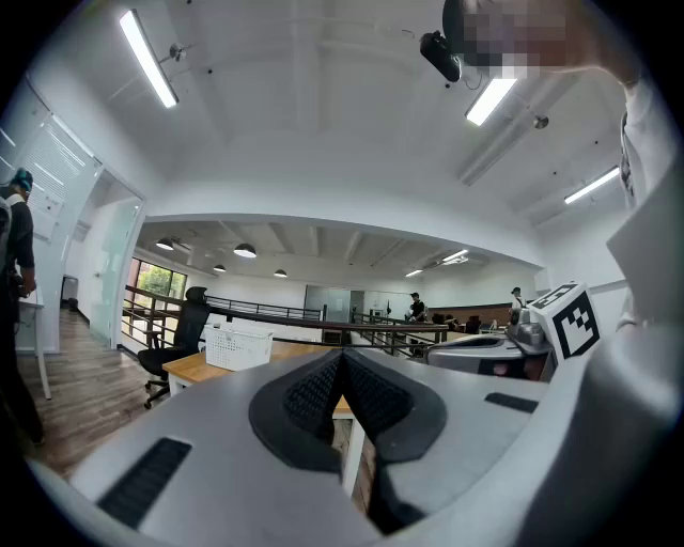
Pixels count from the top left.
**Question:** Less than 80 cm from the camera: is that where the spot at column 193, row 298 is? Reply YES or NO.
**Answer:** NO

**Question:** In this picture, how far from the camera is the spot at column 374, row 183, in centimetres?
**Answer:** 162.0 cm

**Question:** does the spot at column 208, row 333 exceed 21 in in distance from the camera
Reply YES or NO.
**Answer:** YES

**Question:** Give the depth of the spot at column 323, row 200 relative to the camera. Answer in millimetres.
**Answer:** 1526 mm

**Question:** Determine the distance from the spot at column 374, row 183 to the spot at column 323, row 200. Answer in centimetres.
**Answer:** 61.0 cm

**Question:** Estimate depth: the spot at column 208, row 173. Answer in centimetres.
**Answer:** 155.1 cm

